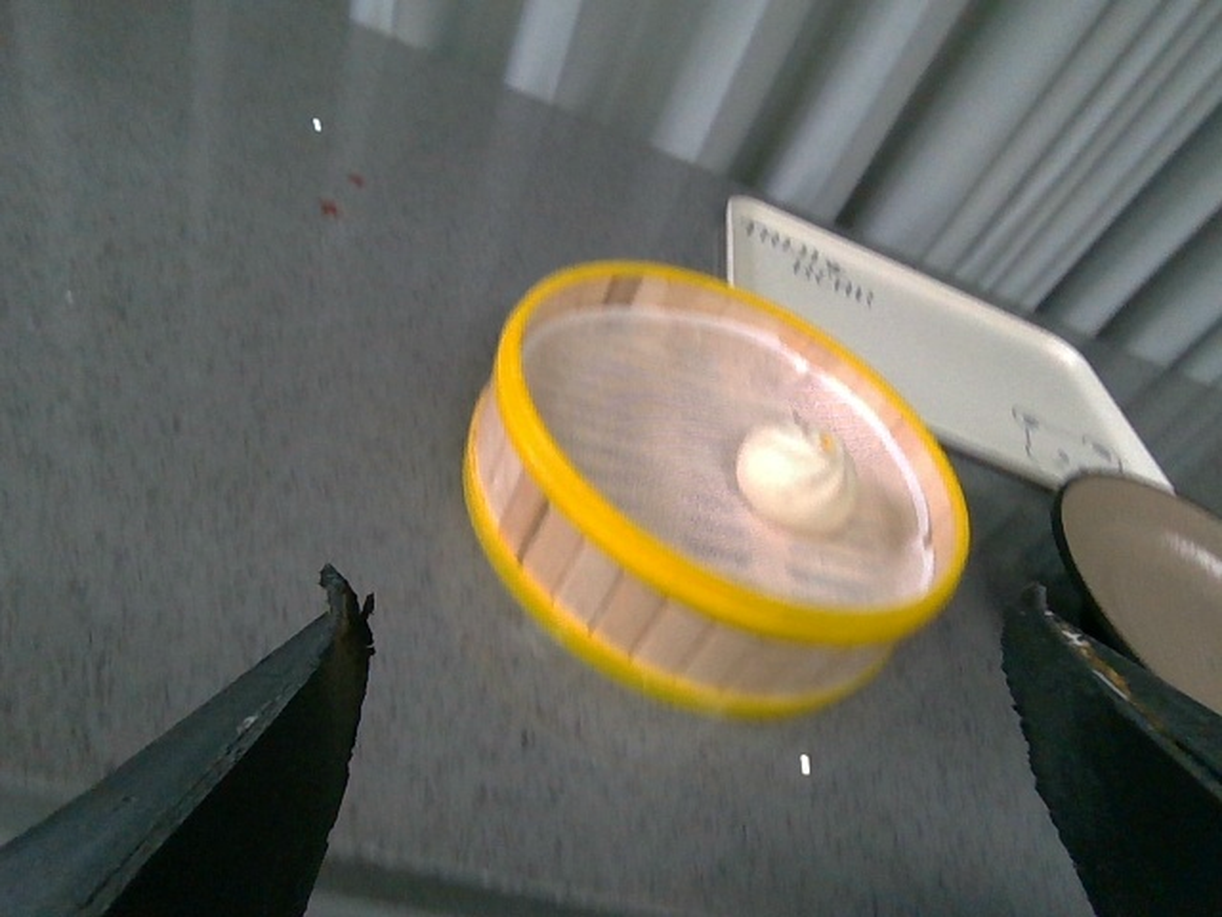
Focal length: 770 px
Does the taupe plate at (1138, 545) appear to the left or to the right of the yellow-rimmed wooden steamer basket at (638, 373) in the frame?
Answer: right
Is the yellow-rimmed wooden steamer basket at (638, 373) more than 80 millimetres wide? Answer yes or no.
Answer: yes
